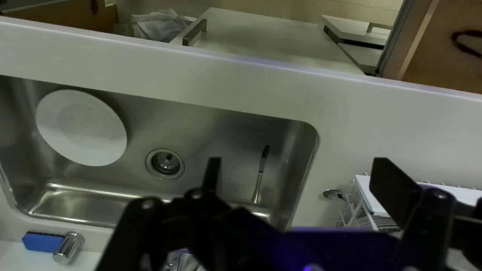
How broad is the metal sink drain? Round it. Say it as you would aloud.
eleven centimetres

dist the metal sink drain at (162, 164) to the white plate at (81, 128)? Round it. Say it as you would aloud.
twenty-three centimetres

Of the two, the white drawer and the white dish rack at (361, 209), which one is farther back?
the white drawer

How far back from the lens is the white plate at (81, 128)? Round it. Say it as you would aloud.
seventy-three centimetres

